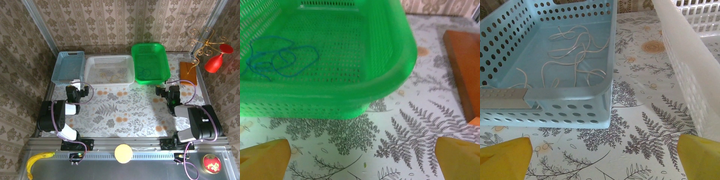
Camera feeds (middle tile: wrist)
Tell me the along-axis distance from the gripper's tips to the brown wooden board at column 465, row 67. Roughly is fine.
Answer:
15 cm from the fingertips.
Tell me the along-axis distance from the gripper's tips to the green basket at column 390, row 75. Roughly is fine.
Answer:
3 cm from the fingertips.
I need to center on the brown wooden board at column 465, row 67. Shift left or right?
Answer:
Looks like right.
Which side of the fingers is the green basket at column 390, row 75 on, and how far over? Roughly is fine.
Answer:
2 cm to the right.
